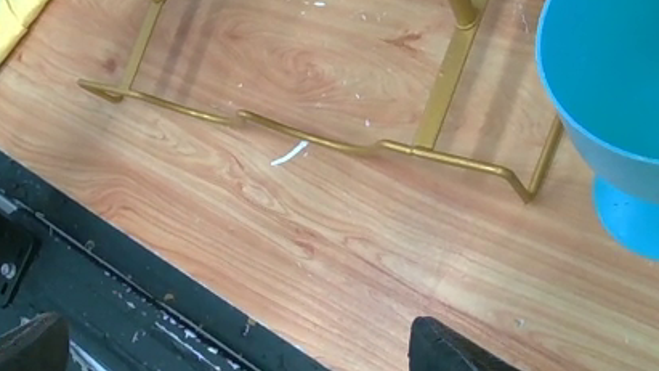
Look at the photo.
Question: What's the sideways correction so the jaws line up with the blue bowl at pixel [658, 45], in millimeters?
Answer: right by 146 mm

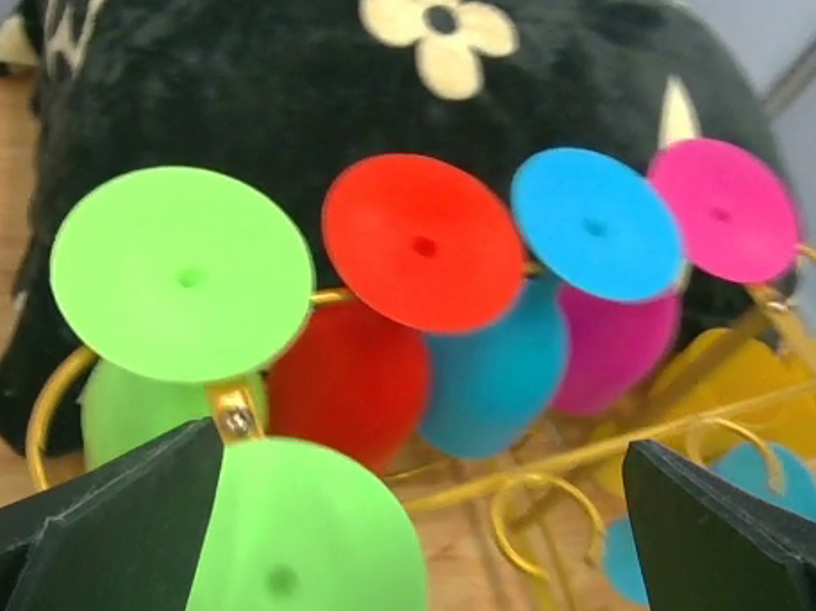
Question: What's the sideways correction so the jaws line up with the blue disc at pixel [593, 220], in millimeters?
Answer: right by 66 mm

